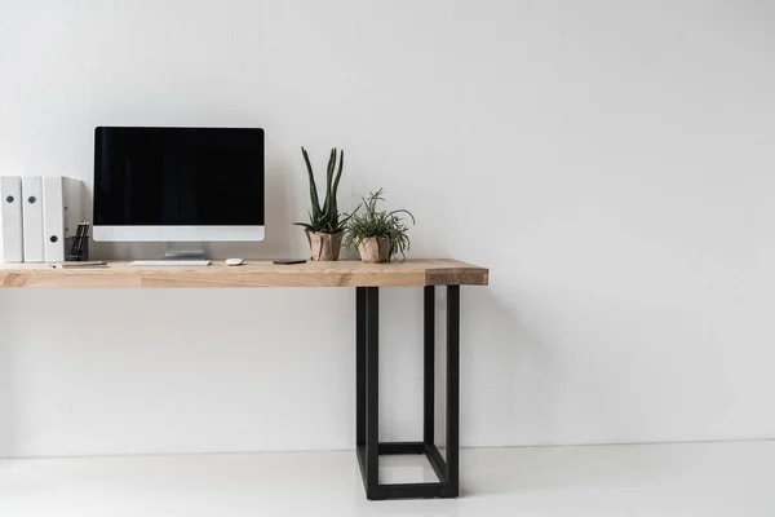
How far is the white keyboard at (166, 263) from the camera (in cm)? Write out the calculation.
Opposite edges: (130, 262), (211, 262)
Real size ≈ 27.2 cm
Size in the image = 211 − 130 = 81 px
Focal length ≈ 720 px
Distance = focal length × real size ÷ size in the image = 720 × 27.2 ÷ 81 = 241.8 cm
